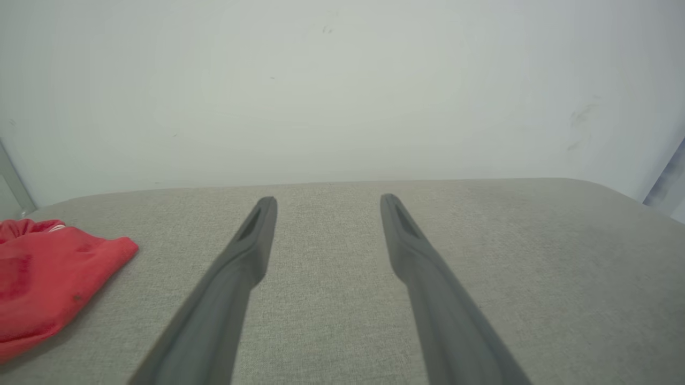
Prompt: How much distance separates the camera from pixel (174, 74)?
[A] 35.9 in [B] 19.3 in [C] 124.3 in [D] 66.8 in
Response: B

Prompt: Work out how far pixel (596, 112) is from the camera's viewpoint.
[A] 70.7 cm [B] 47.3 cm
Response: A

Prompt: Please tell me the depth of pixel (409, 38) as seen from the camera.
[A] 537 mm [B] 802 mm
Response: A

